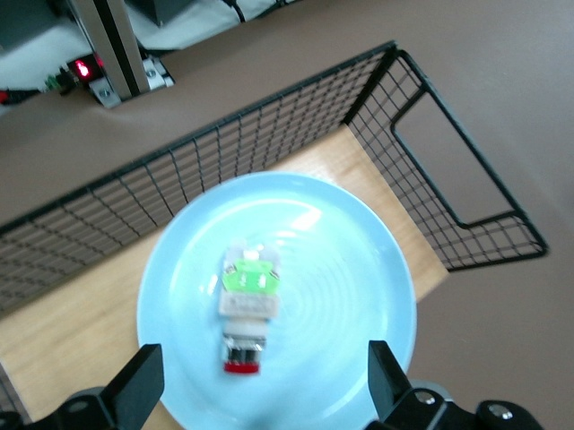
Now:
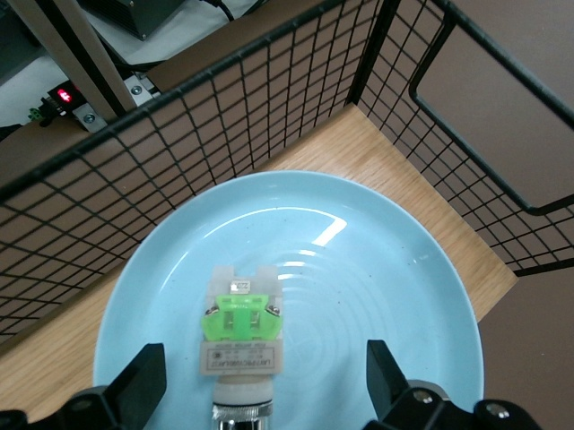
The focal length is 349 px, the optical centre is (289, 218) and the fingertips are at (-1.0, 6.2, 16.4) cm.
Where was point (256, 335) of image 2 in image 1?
[261, 290]
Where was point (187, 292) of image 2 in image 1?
[207, 256]
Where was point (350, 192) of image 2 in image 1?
[337, 195]
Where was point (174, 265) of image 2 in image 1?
[198, 236]
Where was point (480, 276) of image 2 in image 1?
[422, 269]
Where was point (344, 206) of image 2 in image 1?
[331, 205]
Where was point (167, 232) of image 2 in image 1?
[197, 209]
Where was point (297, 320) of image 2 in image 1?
[287, 284]
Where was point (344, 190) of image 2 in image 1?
[333, 193]
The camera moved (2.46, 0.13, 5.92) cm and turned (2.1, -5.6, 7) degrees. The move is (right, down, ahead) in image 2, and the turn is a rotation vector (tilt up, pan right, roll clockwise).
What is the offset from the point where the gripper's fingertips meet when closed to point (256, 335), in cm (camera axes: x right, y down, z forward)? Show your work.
Same point in image 1: (261, 290)
Lens distortion: small
With the camera's turn undone = (261, 290) rotated by (-2.1, 5.6, -7) degrees = (305, 304)
Disparity in x = 305 - 256 = 49 px
Pixels from centre = 305 - 289 = 16 px
Depth = (focal length * move right - pixels from centre * move ahead) / disparity = (349 * 2.46 - 16 * 5.92) / 49 = (858.54 - 94.72) / 49 = 763.82 / 49 = 15.6 cm
Right of the camera = (x - centre x) * depth / focal length = (256 - 289) * 15.6 / 349 = -1.5 cm
Down from the camera = (y - centre y) * depth / focal length = (335 - 218) * 15.6 / 349 = 5.2 cm
Offset = (right, down, depth) - fingertips = (-1.5, 5.2, 15.6) - (-1.0, 6.2, 16.4) = (-0.5, -1.0, -0.8) cm
Between the fingers? maybe
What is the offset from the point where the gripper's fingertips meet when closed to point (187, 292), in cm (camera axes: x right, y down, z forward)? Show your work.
Same point in image 1: (207, 256)
Lens distortion: small
With the camera's turn undone = (207, 256) rotated by (-2.1, 5.6, -7) degrees = (248, 276)
Disparity in x = 248 - 187 = 61 px
Pixels from centre = 248 - 289 = -41 px
Depth = (focal length * move right - pixels from centre * move ahead) / disparity = (349 * 2.46 - (-41) * 5.92) / 61 = (858.54 - (-242.72)) / 61 = 1101.26 / 61 = 18.1 cm
Right of the camera = (x - centre x) * depth / focal length = (187 - 289) * 18.1 / 349 = -5.3 cm
Down from the camera = (y - centre y) * depth / focal length = (292 - 218) * 18.1 / 349 = 3.8 cm
Offset = (right, down, depth) - fingertips = (-5.3, 3.8, 18.1) - (-1.0, 6.2, 16.4) = (-4.3, -2.4, 1.7) cm
Between the fingers? no
